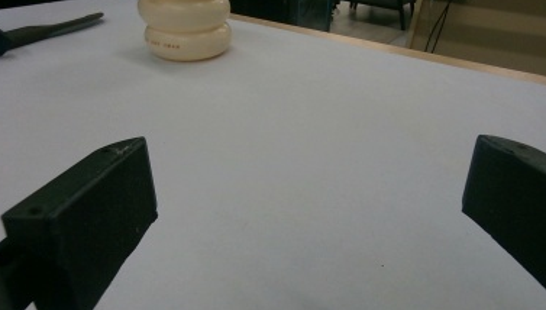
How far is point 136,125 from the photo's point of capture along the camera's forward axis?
0.842 ft

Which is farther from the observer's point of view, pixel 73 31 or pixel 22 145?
pixel 73 31

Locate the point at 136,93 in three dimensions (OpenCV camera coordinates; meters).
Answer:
(-0.129, -0.059, 0.303)

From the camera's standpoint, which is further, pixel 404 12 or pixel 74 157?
pixel 404 12

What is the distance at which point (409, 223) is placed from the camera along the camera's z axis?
0.561 feet

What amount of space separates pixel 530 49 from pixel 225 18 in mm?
1325

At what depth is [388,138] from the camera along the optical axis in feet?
0.79

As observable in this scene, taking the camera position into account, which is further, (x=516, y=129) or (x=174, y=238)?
(x=516, y=129)

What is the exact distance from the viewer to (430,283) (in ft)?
0.46

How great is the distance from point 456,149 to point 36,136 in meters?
0.32

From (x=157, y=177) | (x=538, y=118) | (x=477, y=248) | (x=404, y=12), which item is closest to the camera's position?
(x=477, y=248)

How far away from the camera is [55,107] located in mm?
280

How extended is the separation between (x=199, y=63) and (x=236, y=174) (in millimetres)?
210

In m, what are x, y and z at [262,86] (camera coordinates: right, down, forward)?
(-0.010, -0.070, 0.318)

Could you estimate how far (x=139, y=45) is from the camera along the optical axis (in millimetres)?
420

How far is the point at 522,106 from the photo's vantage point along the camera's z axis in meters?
0.29

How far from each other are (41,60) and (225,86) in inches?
9.12

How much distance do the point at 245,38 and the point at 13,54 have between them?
0.929 ft

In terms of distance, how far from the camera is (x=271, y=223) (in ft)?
0.57

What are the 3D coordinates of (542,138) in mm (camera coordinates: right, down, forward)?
(218, -13, 243)

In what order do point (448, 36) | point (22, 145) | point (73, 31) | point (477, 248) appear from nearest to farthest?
1. point (477, 248)
2. point (22, 145)
3. point (73, 31)
4. point (448, 36)

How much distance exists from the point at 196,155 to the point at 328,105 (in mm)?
131

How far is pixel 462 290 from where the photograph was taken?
0.14m
